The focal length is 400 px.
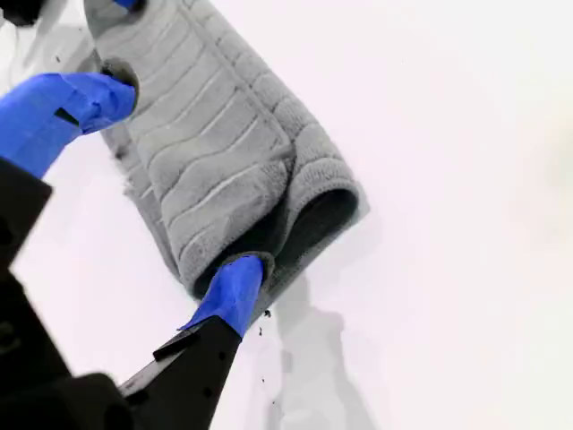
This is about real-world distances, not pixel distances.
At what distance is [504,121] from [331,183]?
0.223 ft

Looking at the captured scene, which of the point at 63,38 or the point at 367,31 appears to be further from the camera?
the point at 63,38

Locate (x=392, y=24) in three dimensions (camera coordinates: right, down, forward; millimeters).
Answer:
(47, -87, 187)

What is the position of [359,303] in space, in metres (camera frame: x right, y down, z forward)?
(0.028, 0.036, 0.165)

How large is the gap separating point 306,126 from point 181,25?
0.432 feet

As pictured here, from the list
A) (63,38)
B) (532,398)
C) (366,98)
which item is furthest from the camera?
(63,38)

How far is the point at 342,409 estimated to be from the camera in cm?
15.7

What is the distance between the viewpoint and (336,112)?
193mm

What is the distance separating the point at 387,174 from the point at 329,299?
2.31 inches

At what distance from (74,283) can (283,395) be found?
188 millimetres

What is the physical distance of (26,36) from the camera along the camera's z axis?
0.479 m

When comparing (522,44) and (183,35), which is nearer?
(522,44)

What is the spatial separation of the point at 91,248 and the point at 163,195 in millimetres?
125

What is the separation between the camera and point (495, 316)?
13.7 cm

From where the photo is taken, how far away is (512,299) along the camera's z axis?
0.446ft

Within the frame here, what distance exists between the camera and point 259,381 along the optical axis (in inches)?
7.11

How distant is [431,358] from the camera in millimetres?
145

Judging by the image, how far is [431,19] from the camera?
176mm

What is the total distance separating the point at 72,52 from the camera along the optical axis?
388 millimetres

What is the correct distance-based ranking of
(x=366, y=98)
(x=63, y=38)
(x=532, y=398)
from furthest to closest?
(x=63, y=38), (x=366, y=98), (x=532, y=398)

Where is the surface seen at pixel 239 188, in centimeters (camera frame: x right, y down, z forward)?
(-2.2, -1.1, 17.5)

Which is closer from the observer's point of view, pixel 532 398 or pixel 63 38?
pixel 532 398

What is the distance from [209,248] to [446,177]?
3.91 inches
